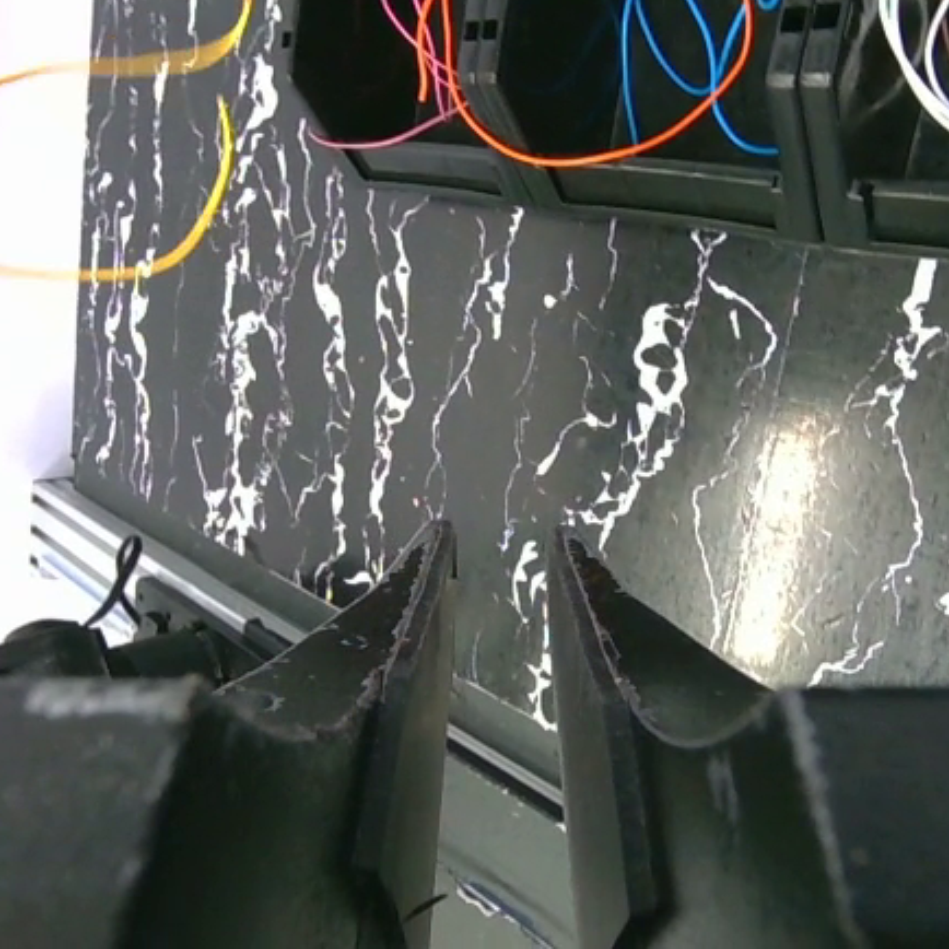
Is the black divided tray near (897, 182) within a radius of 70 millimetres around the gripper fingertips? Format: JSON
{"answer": false}
